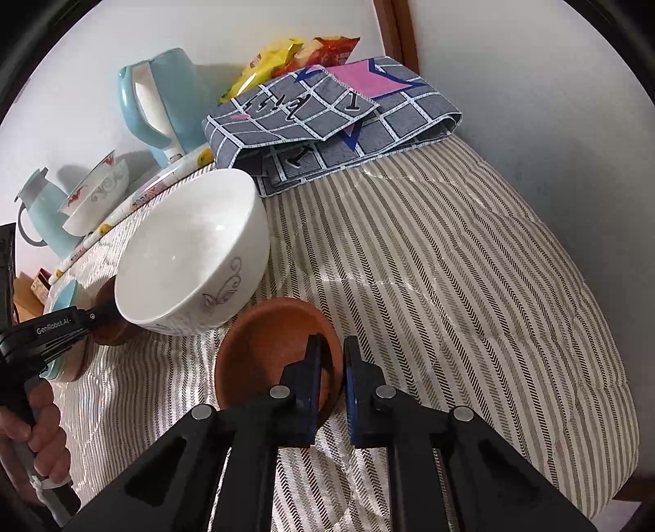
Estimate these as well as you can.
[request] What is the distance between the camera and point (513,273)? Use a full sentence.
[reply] The range from the camera to point (513,273) is 0.135m.
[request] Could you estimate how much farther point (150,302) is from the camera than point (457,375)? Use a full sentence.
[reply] Measured from the camera, point (150,302) sits behind point (457,375) by 0.028m.
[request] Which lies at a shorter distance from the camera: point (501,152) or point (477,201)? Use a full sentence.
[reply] Measured from the camera, the closer of point (501,152) and point (477,201) is point (477,201).
